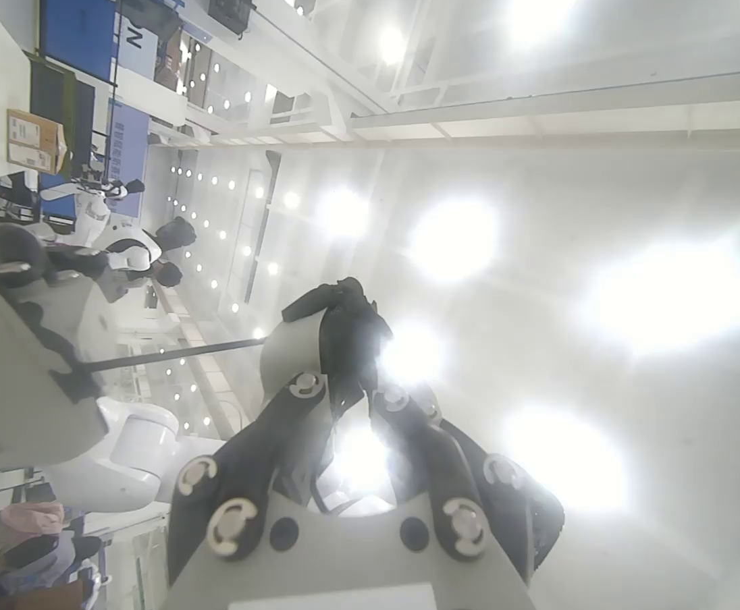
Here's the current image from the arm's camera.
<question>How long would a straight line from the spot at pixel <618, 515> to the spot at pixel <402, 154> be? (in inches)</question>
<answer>206.6 in.</answer>
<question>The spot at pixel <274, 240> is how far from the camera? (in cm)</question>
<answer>600.5 cm.</answer>
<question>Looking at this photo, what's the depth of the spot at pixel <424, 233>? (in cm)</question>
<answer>442.3 cm.</answer>
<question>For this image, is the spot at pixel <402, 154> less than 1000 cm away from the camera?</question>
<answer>Yes.</answer>
